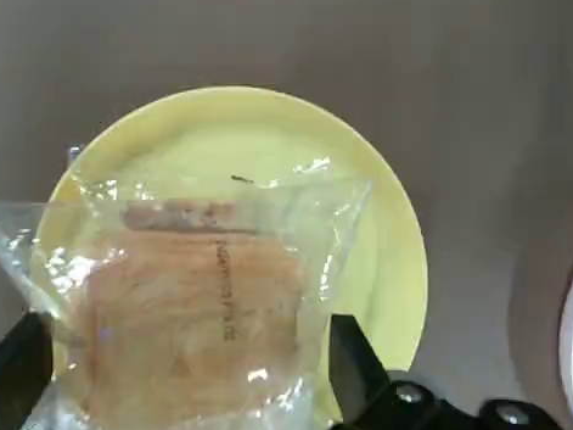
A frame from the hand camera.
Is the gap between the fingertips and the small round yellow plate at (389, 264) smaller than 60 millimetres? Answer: No
